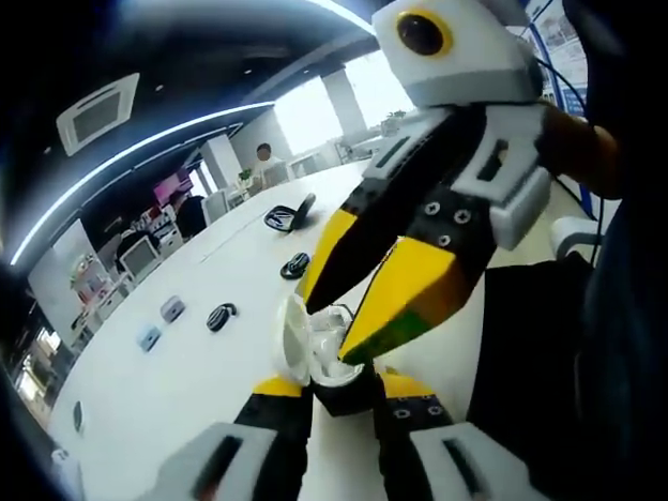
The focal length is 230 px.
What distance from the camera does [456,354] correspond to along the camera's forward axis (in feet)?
0.35

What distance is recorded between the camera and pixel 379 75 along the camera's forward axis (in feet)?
11.41

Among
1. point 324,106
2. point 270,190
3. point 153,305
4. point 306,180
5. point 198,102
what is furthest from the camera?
point 324,106

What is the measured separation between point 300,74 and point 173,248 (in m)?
4.21

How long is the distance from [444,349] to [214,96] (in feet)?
15.55

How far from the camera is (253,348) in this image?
17.6cm

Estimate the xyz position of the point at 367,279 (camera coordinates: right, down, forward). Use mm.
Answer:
(31, 27, 202)

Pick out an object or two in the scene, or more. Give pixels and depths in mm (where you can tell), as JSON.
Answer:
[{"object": "open earbud case", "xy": [316, 349], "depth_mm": 87}, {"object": "wall displays", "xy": [90, 276]}, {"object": "white counter", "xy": [154, 401]}]

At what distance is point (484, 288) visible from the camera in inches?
5.47

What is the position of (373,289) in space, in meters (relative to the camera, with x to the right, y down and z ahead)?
(0.012, 0.012, 0.068)

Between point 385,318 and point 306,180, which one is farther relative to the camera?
point 306,180

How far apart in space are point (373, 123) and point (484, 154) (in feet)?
16.08

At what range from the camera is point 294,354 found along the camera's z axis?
8.1 centimetres

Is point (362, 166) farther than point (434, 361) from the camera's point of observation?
Yes

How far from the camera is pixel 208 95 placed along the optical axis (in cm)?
285.1

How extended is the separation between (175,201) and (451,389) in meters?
2.89

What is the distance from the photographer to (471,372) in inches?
3.71

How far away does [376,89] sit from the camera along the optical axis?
3.69m
